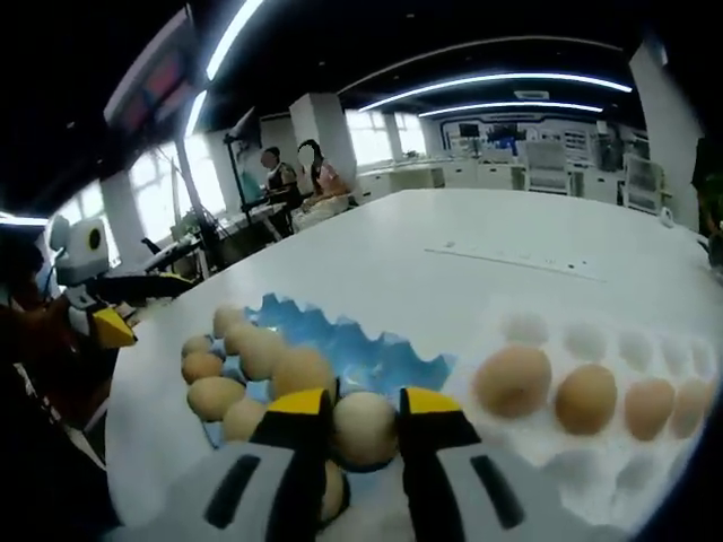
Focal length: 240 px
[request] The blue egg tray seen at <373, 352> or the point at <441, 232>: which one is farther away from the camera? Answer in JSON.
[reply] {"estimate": "point at <441, 232>"}
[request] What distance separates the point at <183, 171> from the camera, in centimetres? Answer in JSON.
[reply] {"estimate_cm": 53.9}
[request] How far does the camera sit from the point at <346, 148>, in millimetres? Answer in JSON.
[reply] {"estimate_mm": 3987}
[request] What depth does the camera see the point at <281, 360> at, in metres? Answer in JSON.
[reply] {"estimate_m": 0.139}
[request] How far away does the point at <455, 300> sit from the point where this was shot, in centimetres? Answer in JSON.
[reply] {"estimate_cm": 23.8}
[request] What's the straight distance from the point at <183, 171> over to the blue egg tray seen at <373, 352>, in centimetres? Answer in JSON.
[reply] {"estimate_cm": 80.2}
